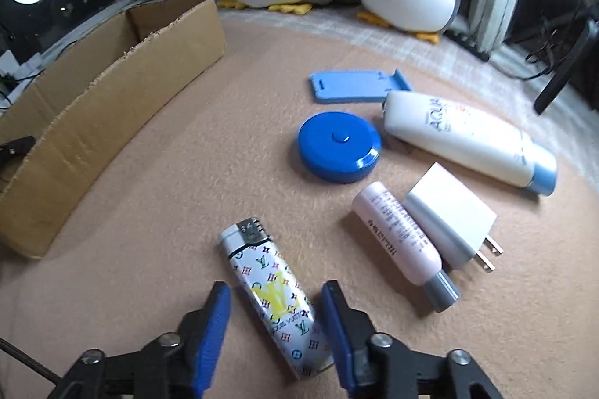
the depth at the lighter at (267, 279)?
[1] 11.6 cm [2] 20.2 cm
[1] 11.6 cm
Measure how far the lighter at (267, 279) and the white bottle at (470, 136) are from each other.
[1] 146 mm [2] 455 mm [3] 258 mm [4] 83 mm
[1] 146 mm
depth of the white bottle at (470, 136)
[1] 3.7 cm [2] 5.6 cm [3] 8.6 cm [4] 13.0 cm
[4] 13.0 cm
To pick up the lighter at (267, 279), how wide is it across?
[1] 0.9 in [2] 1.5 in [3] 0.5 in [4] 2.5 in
[1] 0.9 in
